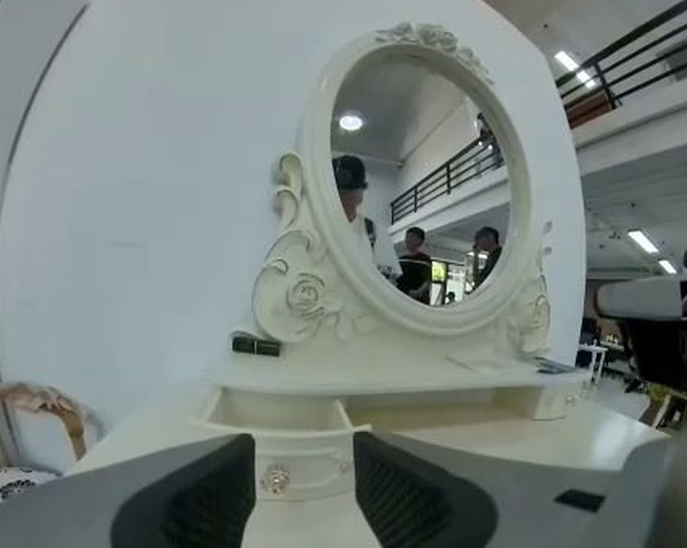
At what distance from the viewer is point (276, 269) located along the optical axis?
36.5 centimetres

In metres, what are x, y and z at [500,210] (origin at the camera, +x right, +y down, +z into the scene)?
(2.427, -1.025, 3.560)

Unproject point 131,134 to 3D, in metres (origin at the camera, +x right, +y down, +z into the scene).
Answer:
(-0.393, -0.294, 0.344)

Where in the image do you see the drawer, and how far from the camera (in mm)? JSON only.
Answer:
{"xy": [281, 418], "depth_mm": 259}

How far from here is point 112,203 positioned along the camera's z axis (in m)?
0.332

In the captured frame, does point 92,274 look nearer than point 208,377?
No

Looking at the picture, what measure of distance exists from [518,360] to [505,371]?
4.84 inches

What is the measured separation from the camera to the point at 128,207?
13.36 inches

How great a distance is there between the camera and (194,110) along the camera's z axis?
371mm

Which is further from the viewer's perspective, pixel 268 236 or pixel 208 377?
pixel 268 236

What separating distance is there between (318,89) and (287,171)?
173 millimetres

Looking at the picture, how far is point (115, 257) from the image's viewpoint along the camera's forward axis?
0.329m

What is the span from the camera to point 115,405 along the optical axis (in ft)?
1.003

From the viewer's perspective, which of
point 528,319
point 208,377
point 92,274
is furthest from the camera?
point 528,319

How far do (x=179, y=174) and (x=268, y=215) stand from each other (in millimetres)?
181

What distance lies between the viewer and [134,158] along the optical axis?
345mm

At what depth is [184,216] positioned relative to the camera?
1.182 feet

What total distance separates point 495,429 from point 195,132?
73.7 cm
